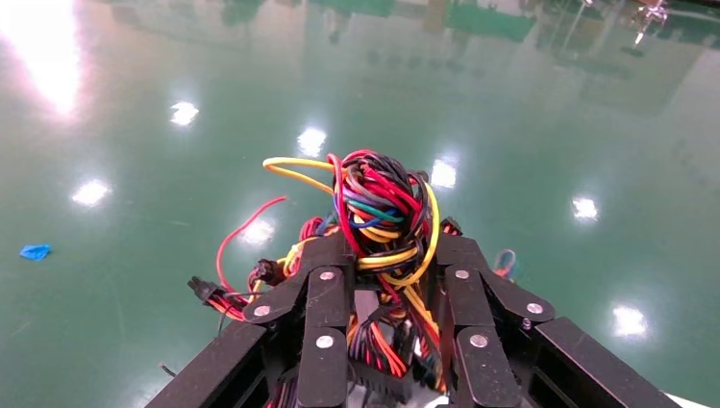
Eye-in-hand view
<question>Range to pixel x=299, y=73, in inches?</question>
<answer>Roughly 107.1 in.</answer>
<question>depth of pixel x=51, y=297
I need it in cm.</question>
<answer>Roughly 126.3 cm.</answer>
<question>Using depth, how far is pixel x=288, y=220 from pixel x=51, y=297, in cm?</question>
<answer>Roughly 82.6 cm.</answer>
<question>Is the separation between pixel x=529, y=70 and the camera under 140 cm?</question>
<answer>No.</answer>
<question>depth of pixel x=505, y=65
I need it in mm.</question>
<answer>Roughly 3353 mm.</answer>
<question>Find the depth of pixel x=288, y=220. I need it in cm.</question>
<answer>Roughly 171.0 cm.</answer>
